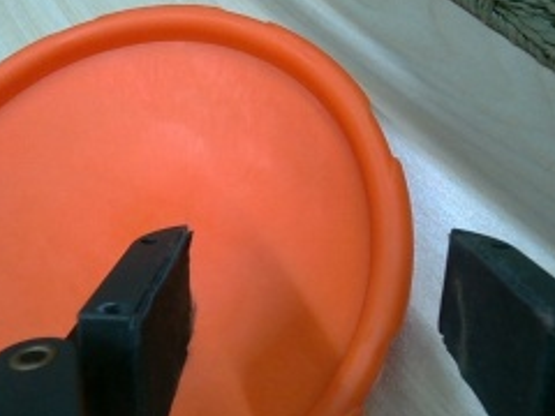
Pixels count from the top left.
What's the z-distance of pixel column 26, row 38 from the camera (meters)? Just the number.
0.197
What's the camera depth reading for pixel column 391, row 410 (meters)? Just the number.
0.116
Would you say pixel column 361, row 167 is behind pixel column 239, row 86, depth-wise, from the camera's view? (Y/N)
N.
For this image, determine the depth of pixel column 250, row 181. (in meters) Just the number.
0.139
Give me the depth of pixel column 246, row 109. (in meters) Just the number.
0.145
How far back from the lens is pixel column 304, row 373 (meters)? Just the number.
0.114
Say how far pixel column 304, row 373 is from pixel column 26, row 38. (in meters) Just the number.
0.170
